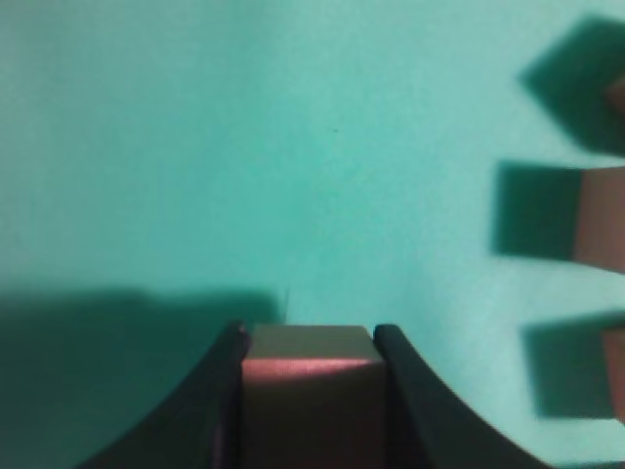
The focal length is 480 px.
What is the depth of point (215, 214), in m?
0.15
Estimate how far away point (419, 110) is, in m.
0.15
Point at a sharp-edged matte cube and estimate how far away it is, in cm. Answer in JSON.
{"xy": [313, 378], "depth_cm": 9.6}
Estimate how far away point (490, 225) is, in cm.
15.2
